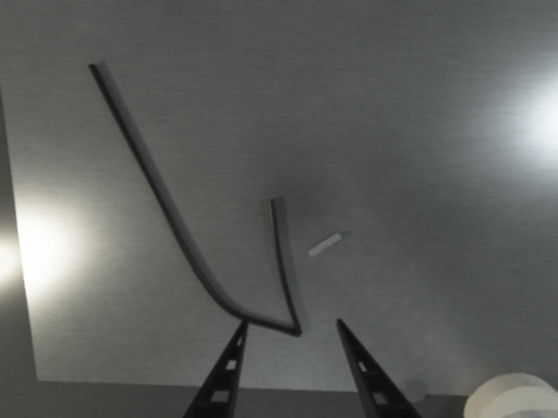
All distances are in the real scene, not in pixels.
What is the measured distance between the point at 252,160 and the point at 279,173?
0.026m

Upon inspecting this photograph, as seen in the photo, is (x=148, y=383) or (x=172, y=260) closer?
(x=172, y=260)

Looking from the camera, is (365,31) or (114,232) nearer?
(365,31)

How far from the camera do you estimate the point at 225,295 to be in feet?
0.930

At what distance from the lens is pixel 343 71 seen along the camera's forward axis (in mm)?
249

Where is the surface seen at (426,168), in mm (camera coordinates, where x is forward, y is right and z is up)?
(260, 127, 35)

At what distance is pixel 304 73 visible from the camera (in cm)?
25.0

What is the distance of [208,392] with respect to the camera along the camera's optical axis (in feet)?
0.377

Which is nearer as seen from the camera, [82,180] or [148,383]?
[82,180]

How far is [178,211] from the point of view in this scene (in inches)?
10.68

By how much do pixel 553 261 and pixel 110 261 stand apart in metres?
0.401

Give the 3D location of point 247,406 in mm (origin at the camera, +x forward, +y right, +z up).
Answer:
(304, -31, -199)

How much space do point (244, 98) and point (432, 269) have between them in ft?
0.736

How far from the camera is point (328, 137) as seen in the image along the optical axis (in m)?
0.258

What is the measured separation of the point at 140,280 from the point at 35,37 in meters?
0.223

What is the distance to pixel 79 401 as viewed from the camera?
308 mm

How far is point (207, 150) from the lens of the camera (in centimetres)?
26.2
